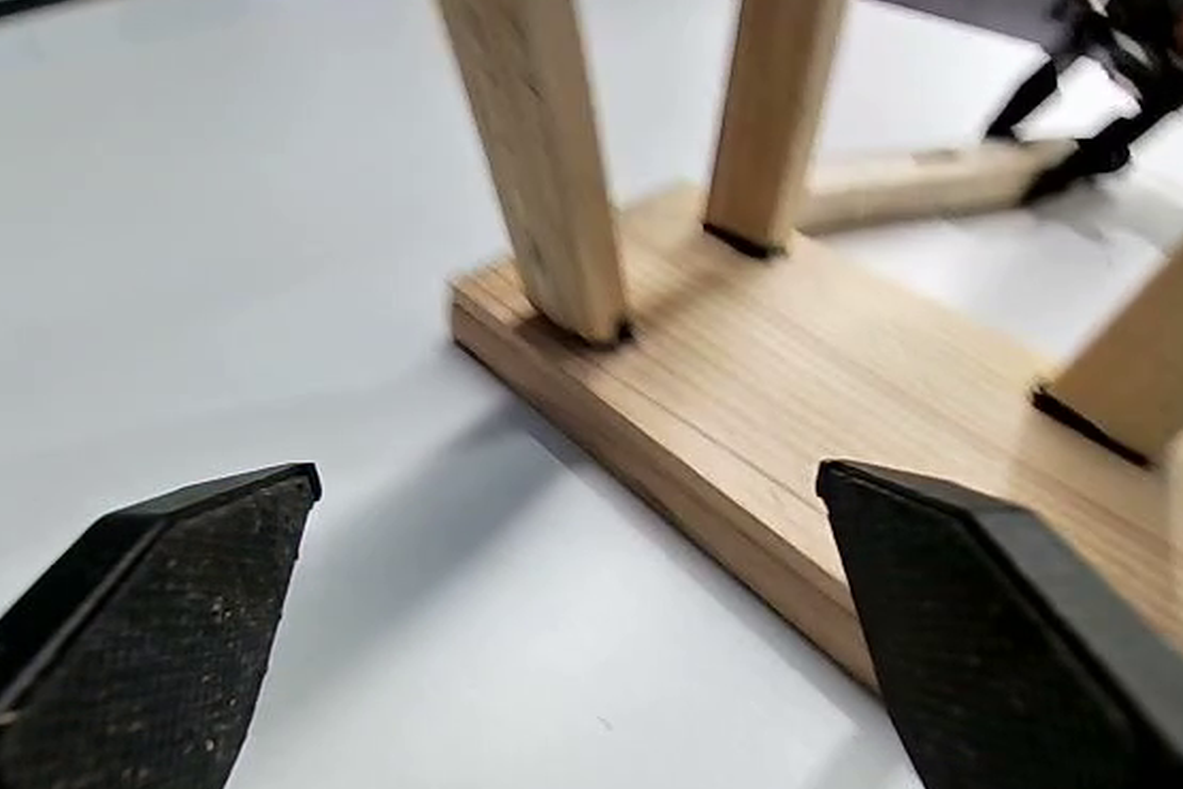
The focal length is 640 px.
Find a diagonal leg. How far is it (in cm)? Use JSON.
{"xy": [791, 1], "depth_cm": 21.0}
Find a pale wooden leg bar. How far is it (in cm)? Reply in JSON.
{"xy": [1137, 384], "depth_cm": 18.5}
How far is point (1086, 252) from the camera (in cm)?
31.2
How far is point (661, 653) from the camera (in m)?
0.170
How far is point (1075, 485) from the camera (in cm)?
18.7
